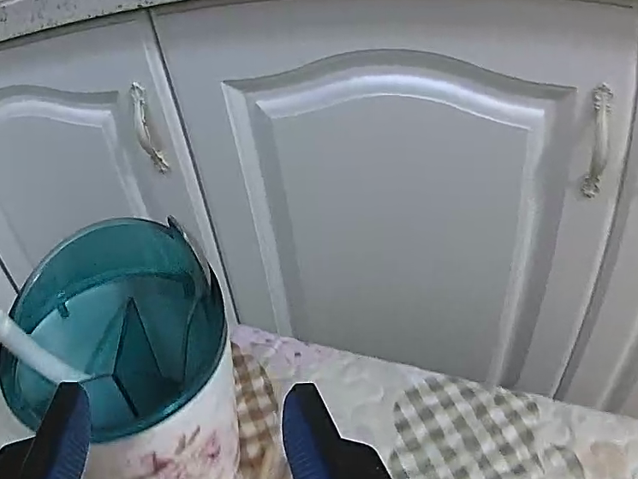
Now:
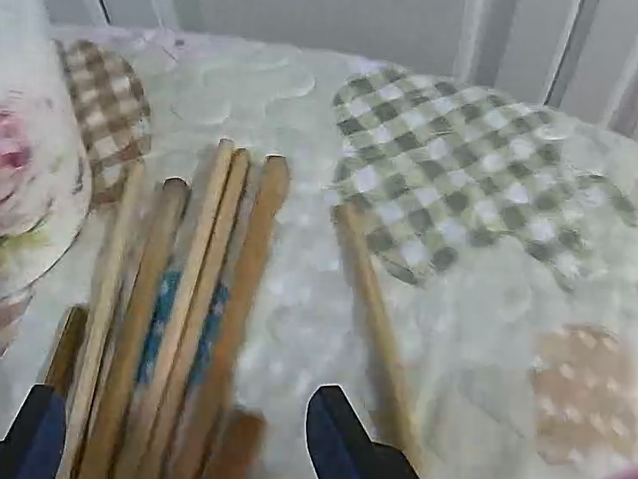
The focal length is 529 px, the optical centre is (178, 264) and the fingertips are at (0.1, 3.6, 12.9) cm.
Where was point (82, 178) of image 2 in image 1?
[236, 454]
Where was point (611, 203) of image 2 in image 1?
[566, 464]
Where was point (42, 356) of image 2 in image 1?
out of view
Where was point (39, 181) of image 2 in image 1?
[220, 462]
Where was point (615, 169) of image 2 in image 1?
[575, 439]
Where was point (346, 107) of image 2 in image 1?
[401, 411]
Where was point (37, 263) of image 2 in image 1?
out of view
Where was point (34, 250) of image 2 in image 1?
out of view
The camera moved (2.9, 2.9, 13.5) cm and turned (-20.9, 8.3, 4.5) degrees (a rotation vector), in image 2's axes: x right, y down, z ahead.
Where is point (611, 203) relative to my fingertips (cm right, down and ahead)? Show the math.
In image 1: (566, 464)
Lens distortion: too large to triangulate
Estimated depth ≈ 15.2 cm
Right of the camera ≈ 16.7 cm
Down from the camera ≈ -2.4 cm
From the fingertips = (right, down, depth) - fingertips = (16.7, -2.4, 15.2) - (0.1, 3.6, 12.9) = (16.6, -6.0, 2.3) cm
Between the fingers? no
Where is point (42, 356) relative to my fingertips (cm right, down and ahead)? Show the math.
In image 1: out of view, so can't triangulate
Estimated depth ≈ 17.5 cm
Right of the camera ≈ -4.7 cm
Down from the camera ≈ 3.1 cm
From the fingertips = (right, down, depth) - fingertips = (-4.7, 3.1, 17.5) - (0.1, 3.6, 12.9) = (-4.8, -0.5, 4.6) cm
Between the fingers? no
